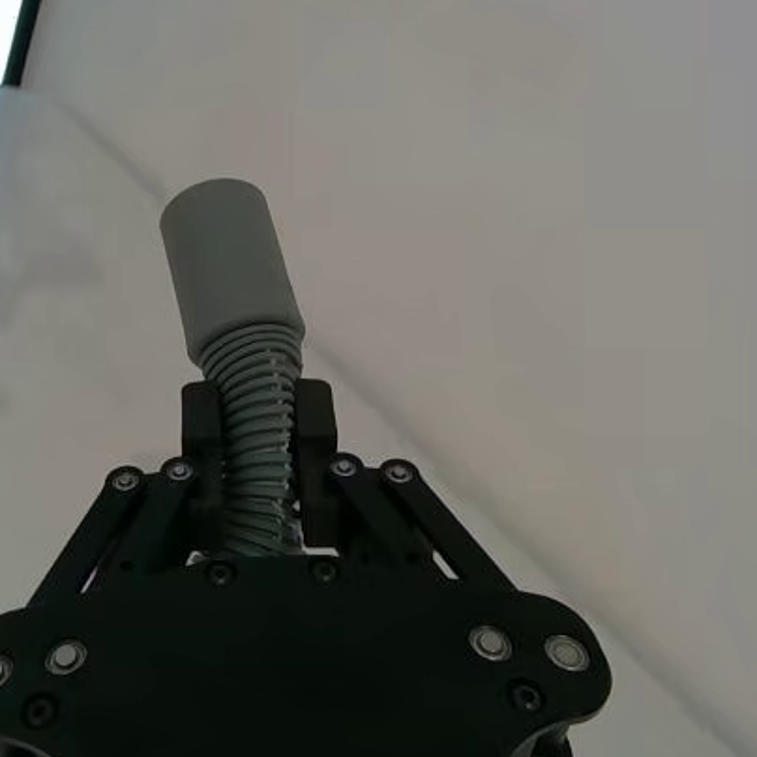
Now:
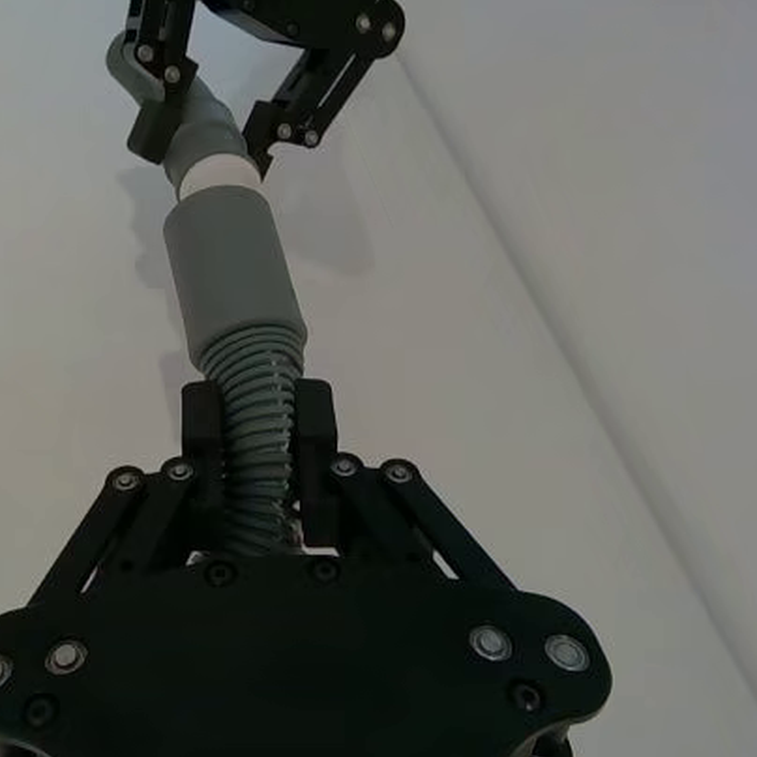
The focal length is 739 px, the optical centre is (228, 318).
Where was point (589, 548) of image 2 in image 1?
hidden
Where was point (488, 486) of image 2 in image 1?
hidden
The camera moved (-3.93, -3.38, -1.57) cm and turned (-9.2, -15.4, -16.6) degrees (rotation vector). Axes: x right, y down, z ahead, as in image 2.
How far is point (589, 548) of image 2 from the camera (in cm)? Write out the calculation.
Match in image 1: hidden, so can't triangulate
Depth ≈ 37.1 cm
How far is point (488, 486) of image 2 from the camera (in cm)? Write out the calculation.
Match in image 1: hidden, so can't triangulate
Depth ≈ 37.7 cm
